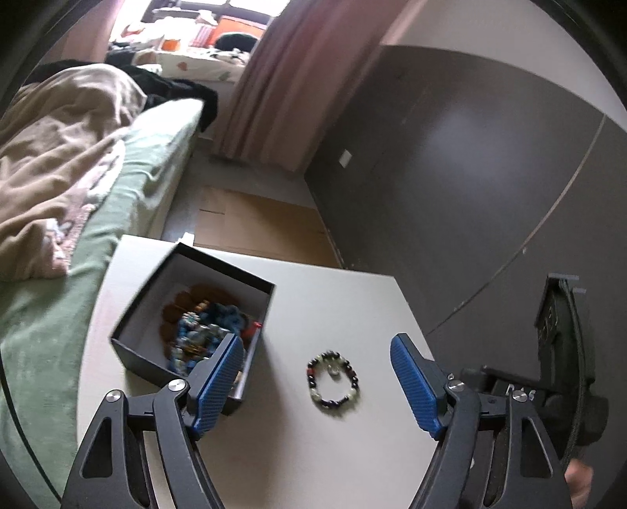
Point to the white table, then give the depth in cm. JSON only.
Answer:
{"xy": [333, 305], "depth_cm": 32.0}

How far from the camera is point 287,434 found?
0.181m

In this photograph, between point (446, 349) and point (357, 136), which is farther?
point (357, 136)

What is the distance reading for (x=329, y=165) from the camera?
138.9 cm

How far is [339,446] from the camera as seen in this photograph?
0.623 ft

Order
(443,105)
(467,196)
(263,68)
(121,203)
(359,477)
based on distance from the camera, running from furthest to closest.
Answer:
(263,68) > (443,105) > (467,196) > (121,203) > (359,477)

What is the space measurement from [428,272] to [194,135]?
115.4 cm

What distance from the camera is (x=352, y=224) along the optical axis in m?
1.129

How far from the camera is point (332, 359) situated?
26.1 cm

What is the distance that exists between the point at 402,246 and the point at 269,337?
727 millimetres

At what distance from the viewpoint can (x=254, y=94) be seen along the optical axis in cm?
106.7

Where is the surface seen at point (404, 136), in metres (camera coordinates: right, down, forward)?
(0.384, -0.587, 0.872)

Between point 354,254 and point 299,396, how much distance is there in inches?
36.43

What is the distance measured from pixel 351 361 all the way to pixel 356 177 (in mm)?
1074

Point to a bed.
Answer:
[58, 313]

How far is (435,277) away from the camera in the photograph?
28.11 inches

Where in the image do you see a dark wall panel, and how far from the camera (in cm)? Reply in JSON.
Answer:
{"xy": [450, 176], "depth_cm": 68.0}

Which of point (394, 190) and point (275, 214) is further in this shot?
point (275, 214)

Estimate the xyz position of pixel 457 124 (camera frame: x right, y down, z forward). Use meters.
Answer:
(0.514, -0.535, 0.640)

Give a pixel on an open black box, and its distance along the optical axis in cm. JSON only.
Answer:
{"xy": [225, 266], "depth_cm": 21.2}

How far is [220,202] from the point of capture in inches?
43.10
